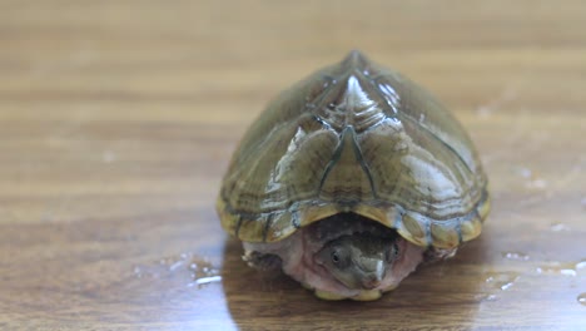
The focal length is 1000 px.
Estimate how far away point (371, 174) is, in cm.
26.7
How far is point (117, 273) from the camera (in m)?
0.295
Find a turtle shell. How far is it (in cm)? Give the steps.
Position in the image: (354, 161)
Edges: (232, 158), (480, 163)
Span in the image = √((480 - 232)² + (163 - 158)²) = 248 px
Real span ≈ 6.8 cm
Depth = focal length × real span / span in the image = 1000 × 6.8 / 248 = 27.4 cm
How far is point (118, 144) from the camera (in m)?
0.360
